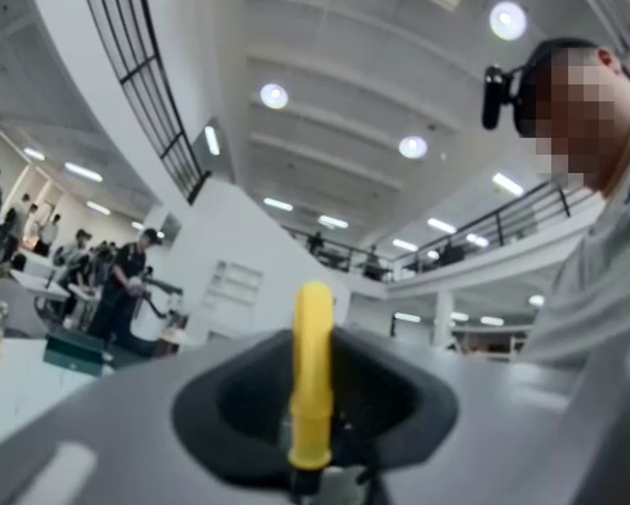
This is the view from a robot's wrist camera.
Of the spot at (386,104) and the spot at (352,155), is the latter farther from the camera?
Yes
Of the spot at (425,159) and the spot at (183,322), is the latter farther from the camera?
No
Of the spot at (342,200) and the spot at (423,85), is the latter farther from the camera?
No
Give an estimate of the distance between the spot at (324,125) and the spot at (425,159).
3.14 m
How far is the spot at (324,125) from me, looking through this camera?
5.28 m
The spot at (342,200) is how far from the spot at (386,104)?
4.23 m
